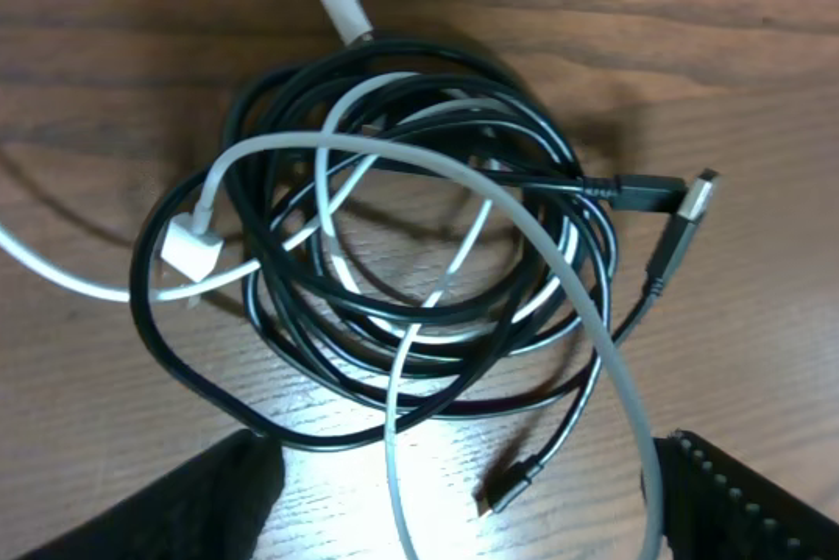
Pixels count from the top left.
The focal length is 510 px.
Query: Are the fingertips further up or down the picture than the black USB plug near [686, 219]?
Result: down
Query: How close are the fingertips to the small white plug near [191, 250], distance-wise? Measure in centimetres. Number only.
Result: 10.2
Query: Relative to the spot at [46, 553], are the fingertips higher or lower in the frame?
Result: higher
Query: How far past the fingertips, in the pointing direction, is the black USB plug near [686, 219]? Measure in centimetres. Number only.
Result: 8.1
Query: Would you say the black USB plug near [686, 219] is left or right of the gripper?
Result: right
